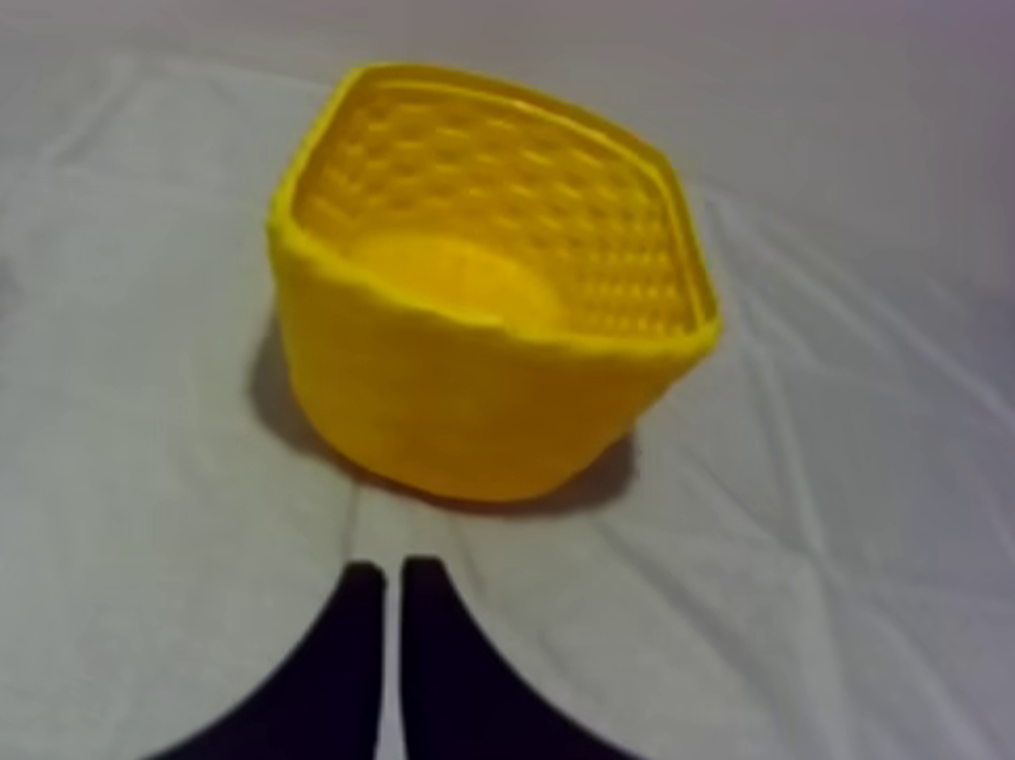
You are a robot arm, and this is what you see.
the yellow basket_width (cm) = 16
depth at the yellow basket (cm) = 48
